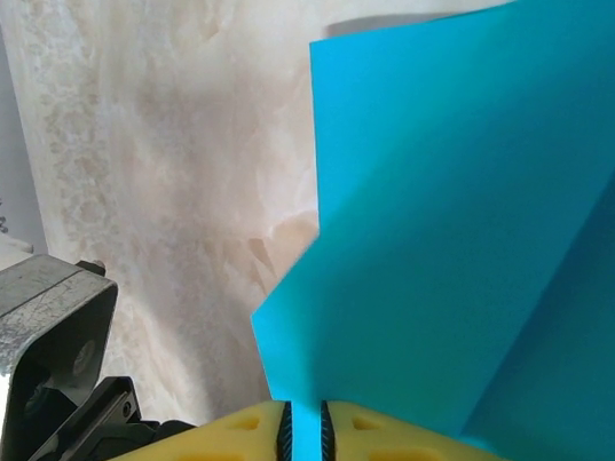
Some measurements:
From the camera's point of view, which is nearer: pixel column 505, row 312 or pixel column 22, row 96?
Pixel column 505, row 312
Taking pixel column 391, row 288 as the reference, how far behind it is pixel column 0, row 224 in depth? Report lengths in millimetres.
About 450 mm
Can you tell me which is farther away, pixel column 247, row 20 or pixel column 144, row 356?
Pixel column 144, row 356
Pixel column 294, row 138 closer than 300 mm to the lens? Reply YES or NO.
YES
